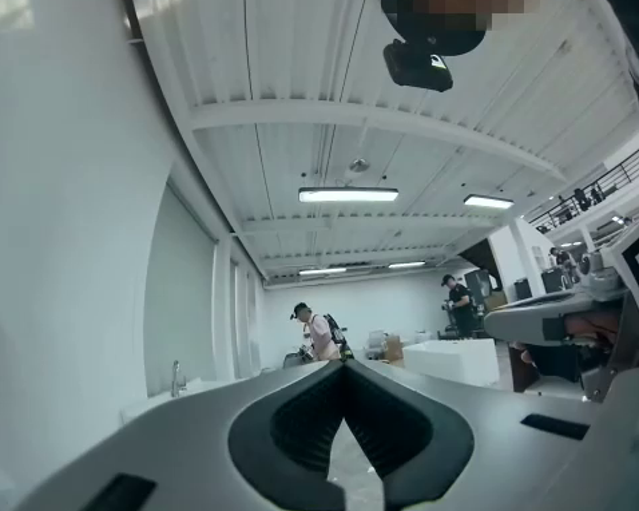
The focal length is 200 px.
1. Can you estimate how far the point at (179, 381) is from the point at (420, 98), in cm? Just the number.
304.7
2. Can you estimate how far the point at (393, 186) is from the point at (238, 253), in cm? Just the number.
284.5
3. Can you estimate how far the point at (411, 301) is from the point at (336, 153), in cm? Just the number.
406.1
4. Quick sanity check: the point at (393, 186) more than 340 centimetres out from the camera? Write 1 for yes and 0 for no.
0
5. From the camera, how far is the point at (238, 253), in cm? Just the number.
358.4
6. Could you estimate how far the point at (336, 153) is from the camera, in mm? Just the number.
2061
